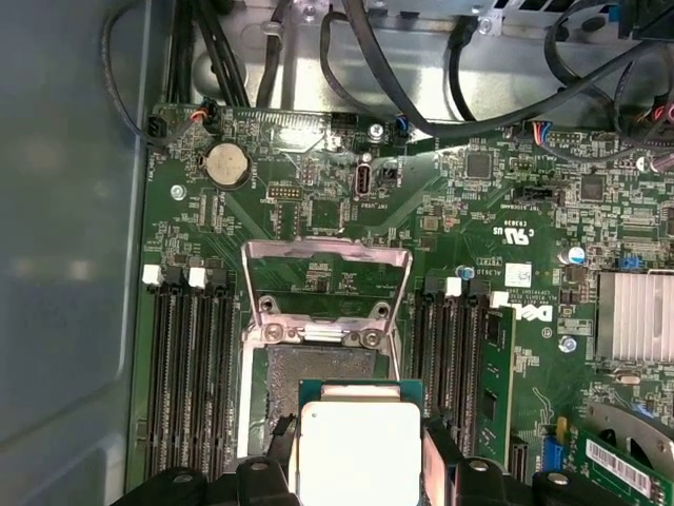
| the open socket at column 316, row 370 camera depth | 198 mm |
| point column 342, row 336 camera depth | 196 mm |
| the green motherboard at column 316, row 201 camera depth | 206 mm |
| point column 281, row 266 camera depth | 204 mm |
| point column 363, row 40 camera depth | 145 mm |
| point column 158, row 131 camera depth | 196 mm |
